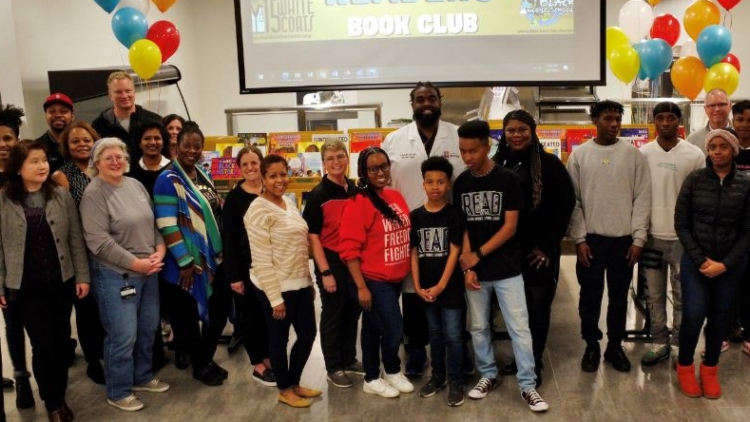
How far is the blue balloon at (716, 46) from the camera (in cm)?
566.4
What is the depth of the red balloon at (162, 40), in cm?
584.0
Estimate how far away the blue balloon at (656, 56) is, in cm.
582.8
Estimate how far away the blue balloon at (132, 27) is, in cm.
544.5
